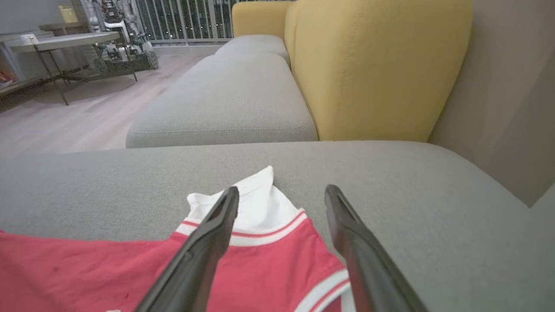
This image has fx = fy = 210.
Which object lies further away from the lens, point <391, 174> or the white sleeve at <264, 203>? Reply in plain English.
As for point <391, 174> and the white sleeve at <264, 203>, the farther away is point <391, 174>.
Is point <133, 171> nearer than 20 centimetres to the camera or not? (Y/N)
N.
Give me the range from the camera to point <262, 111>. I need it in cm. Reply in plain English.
The depth of point <262, 111> is 64.8 centimetres.
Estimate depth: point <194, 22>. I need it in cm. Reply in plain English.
Point <194, 22> appears at a camera distance of 338.9 centimetres.
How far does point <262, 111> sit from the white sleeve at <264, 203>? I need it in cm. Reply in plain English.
Between the white sleeve at <264, 203> and point <262, 111>, the distance is 43.4 centimetres.
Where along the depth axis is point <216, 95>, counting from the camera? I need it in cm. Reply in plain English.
The camera is separated from point <216, 95> by 71.3 centimetres.
